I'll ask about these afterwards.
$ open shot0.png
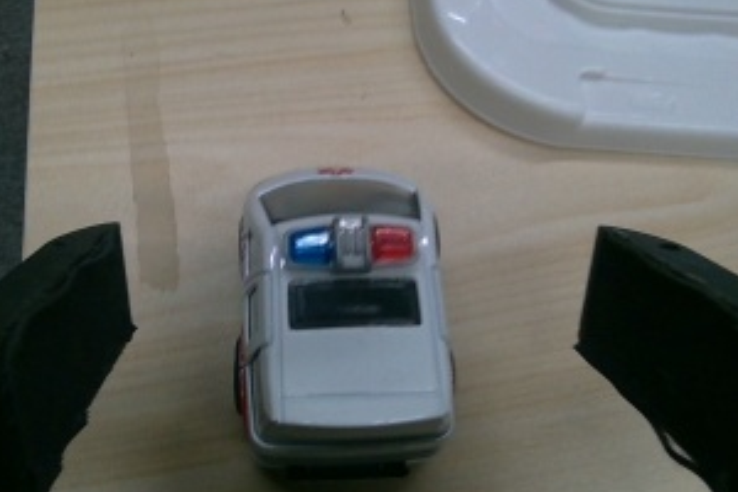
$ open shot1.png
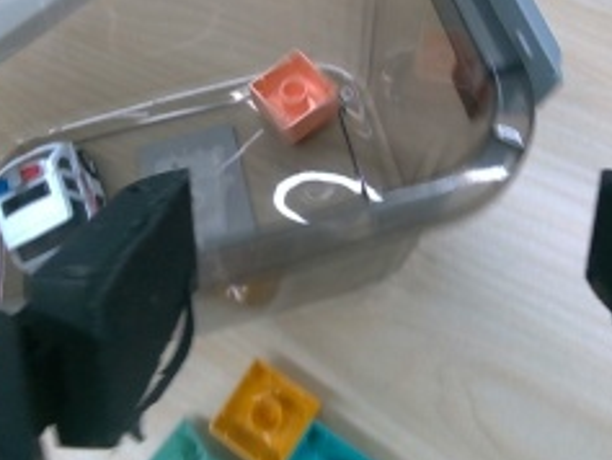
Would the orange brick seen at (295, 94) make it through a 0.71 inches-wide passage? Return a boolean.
false

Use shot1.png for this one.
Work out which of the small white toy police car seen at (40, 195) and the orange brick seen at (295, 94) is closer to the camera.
the small white toy police car

